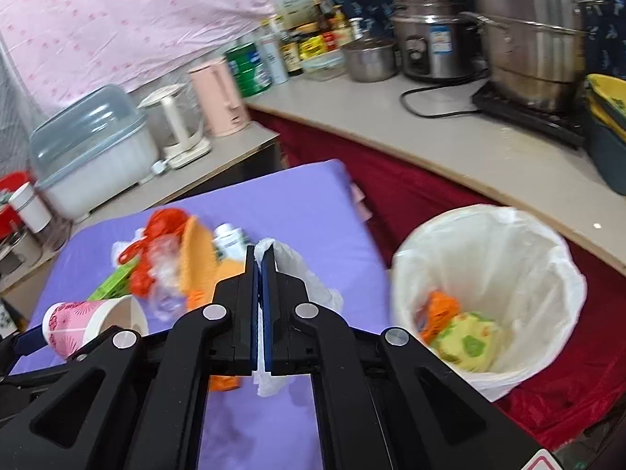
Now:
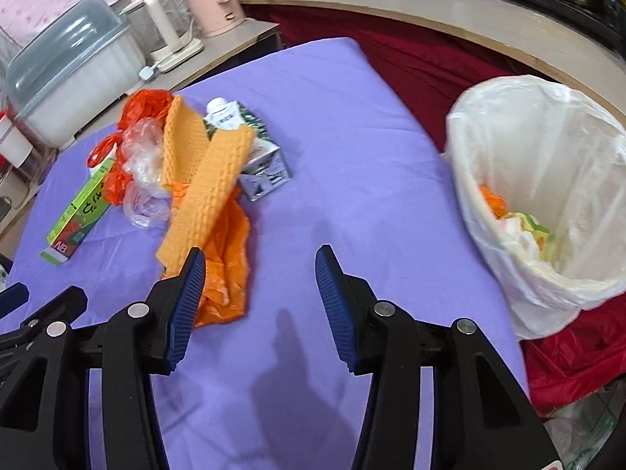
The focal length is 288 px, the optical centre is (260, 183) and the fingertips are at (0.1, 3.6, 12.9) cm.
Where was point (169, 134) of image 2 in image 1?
[185, 250]
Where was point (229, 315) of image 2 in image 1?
[228, 386]
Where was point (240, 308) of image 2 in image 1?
[236, 381]
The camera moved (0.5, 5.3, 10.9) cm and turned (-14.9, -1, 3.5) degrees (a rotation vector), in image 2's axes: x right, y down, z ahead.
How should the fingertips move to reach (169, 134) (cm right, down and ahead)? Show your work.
In image 1: (185, 250)
Lens distortion: too large to triangulate
Depth ~ 31.8 cm
Right of the camera ~ -10.5 cm
Down from the camera ~ -5.7 cm
Offset = (right, down, depth) - fingertips = (-10.5, -5.7, 31.8) - (0.1, 3.6, 12.9) = (-10.6, -9.3, 18.9) cm
If I closed now, would that point be between the fingertips? no
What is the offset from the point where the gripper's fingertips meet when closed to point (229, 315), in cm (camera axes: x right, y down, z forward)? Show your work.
In image 1: (228, 386)
Lens distortion: too large to triangulate
Depth ~ 19.4 cm
Right of the camera ~ -2.3 cm
Down from the camera ~ 9.7 cm
Offset = (right, down, depth) - fingertips = (-2.3, 9.7, 19.4) - (0.1, 3.6, 12.9) = (-2.4, 6.1, 6.5) cm
If I closed now, would that point be between the fingertips? no
